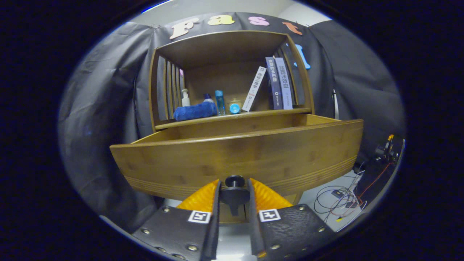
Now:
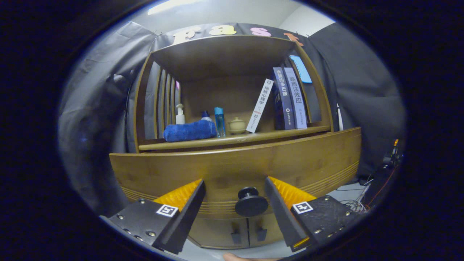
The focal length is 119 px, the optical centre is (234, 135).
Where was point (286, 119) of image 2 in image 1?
[275, 100]
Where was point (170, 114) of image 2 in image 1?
[177, 98]
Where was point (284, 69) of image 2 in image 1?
[275, 58]
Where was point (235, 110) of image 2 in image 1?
[233, 92]
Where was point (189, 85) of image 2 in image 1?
[191, 71]
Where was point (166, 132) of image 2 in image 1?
[176, 113]
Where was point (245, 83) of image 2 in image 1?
[243, 68]
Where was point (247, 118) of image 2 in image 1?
[243, 99]
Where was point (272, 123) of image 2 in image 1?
[266, 101]
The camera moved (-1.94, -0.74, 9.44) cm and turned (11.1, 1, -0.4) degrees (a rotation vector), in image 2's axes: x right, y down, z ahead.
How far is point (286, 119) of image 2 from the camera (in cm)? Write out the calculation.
Match in image 1: (275, 100)
Lens distortion: too large to triangulate
Depth by eye ≈ 36.8 cm
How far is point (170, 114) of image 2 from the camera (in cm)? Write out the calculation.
Match in image 1: (177, 98)
Lens distortion: too large to triangulate
Depth by eye ≈ 46.6 cm
